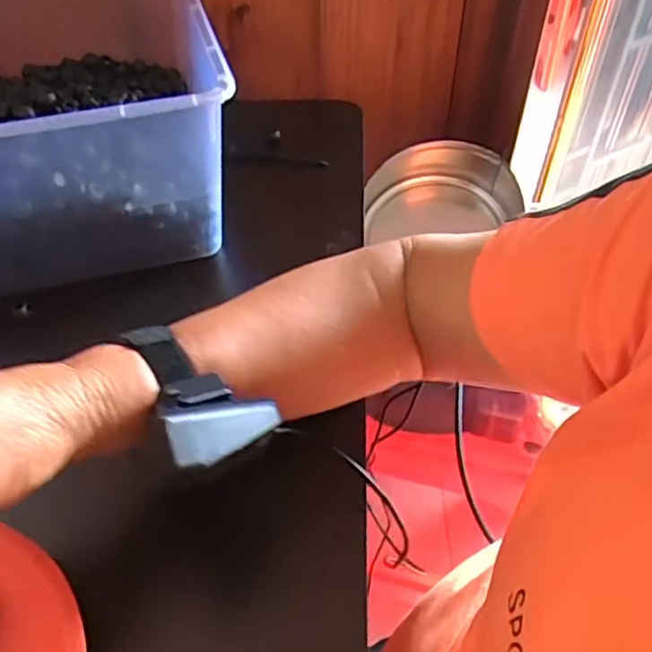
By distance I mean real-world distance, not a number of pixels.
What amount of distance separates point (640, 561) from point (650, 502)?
0.02 metres

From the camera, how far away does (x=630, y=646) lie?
20.3 cm

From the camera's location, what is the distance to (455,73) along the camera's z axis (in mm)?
989

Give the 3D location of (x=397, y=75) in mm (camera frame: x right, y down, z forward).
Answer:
(98, -348, 899)

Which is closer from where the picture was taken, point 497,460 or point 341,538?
point 341,538

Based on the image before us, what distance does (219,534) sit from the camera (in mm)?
383

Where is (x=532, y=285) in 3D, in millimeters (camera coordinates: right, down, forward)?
(93, -18, 290)

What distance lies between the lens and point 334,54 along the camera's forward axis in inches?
32.48

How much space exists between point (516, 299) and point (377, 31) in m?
0.60

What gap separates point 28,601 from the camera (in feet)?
1.01

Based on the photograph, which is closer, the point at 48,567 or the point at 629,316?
the point at 629,316

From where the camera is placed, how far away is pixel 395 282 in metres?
0.36

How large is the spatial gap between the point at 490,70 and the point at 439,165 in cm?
34.0

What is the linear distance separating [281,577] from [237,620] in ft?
0.12

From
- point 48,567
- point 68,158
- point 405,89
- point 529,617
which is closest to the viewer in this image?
point 529,617

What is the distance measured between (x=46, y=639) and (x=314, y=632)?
155 mm

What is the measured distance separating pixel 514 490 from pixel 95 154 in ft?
1.78

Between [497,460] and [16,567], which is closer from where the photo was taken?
[16,567]

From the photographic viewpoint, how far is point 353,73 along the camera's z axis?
0.87 m

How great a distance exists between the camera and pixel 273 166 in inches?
24.14

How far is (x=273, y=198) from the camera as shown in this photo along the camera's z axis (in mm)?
603

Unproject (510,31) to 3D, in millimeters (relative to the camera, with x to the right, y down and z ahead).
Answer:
(268, -428, 950)

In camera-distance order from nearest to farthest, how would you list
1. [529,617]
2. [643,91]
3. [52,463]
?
1. [529,617]
2. [52,463]
3. [643,91]
